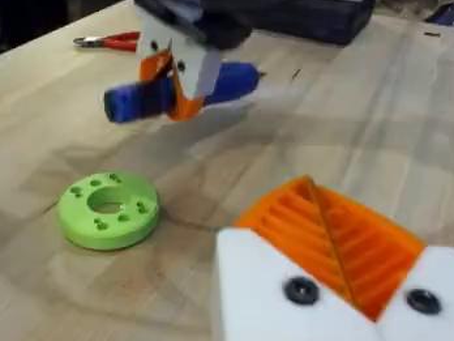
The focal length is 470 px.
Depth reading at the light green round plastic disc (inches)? 17.2
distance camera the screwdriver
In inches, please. 18.2
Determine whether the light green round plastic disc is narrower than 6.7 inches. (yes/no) Yes.
